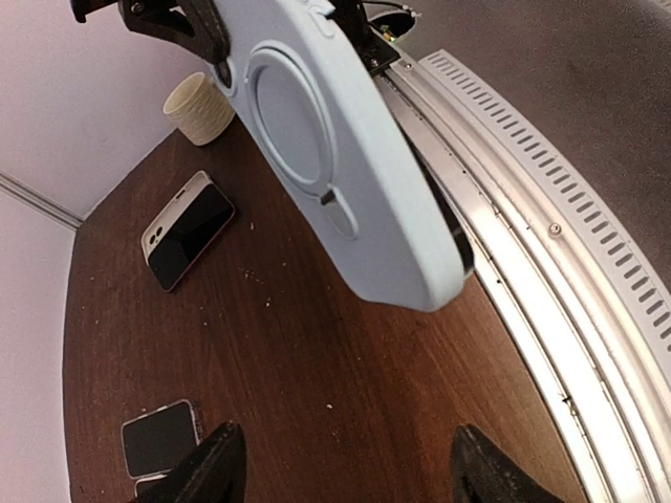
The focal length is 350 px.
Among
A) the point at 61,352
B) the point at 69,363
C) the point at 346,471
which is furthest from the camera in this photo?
the point at 61,352

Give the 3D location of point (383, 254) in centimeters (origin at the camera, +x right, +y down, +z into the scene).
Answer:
(1.1, -0.3, 10.3)

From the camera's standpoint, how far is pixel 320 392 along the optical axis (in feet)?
0.941

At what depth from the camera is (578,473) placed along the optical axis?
0.178 metres

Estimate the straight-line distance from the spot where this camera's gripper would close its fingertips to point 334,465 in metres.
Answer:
0.198

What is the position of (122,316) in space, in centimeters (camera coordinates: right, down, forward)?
(-34.0, 8.3, 46.2)

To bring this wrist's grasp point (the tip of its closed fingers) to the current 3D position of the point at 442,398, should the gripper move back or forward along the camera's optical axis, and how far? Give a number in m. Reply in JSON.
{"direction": "forward", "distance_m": 0.151}

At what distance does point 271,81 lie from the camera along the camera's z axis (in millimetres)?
104

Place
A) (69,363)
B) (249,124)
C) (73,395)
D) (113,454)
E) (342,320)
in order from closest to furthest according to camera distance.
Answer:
1. (249,124)
2. (342,320)
3. (113,454)
4. (73,395)
5. (69,363)

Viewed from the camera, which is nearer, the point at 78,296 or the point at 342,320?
the point at 342,320

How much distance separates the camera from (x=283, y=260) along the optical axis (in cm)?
35.9

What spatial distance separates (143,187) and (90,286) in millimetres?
216

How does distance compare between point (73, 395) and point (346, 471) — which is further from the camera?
point (73, 395)

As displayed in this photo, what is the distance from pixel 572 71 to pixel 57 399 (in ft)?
3.116

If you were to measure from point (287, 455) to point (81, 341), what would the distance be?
48.6 cm

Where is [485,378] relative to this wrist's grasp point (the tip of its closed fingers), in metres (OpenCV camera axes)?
(0.102, 0.032, 0.142)

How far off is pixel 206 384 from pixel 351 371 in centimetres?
17.1

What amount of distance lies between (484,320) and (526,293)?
39 mm

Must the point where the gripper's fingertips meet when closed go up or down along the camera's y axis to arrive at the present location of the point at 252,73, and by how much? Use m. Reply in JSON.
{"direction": "up", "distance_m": 0.118}

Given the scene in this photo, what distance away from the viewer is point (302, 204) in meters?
0.138

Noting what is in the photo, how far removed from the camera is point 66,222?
27.75 inches

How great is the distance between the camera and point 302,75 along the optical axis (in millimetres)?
88

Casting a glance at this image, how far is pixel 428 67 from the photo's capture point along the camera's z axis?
379 millimetres

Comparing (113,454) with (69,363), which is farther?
(69,363)

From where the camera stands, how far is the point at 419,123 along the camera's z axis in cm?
35.2

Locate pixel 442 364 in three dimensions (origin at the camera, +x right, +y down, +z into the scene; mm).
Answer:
(75, 77, 253)

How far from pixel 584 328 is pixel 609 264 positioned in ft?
0.181
